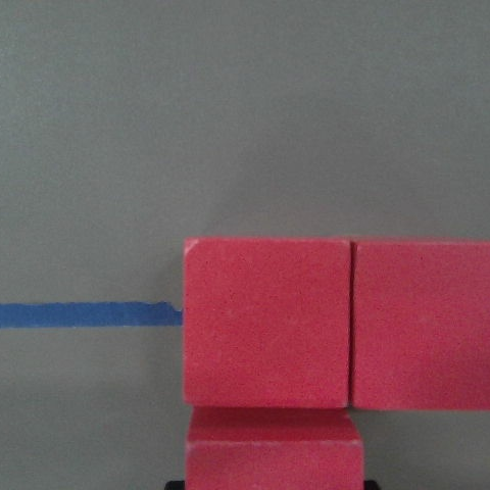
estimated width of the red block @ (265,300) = 1.9 inches
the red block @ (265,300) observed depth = 5.6 inches
